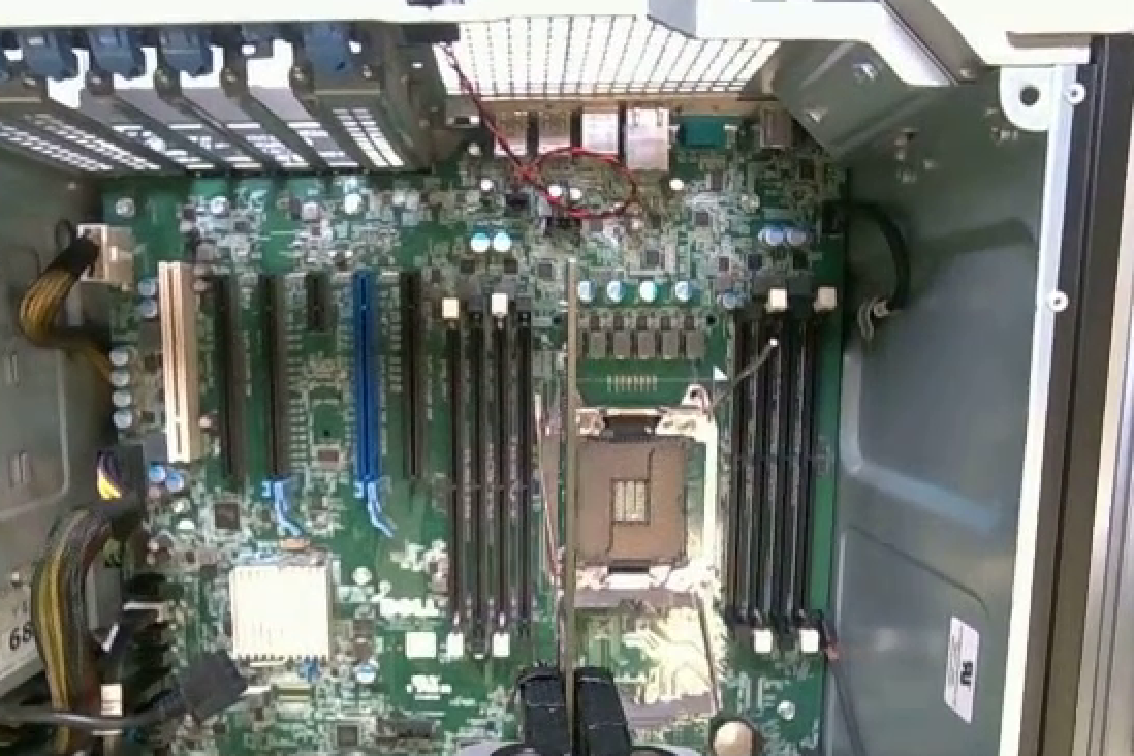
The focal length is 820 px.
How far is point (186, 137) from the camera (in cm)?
29.2
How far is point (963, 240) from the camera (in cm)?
25.1
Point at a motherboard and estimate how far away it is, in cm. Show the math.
Position in the image: (354, 412)
Opposite edges: (145, 460), (831, 444)
Span in pixels = sqrt((831 - 145)**2 + (460 - 444)**2) = 686 px
Real span ~ 30.5 cm
Distance = focal length * real span / span in pixels = 820 * 30.5 / 686 = 36.5 cm
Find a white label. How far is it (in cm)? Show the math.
Position in the image: (963, 639)
Opposite edges: (958, 713), (964, 622)
Span in pixels = sqrt((964 - 958)**2 + (713 - 622)**2) = 91 px
Real span ~ 2.9 cm
Distance = focal length * real span / span in pixels = 820 * 2.9 / 91 = 26.1 cm
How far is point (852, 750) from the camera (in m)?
0.342
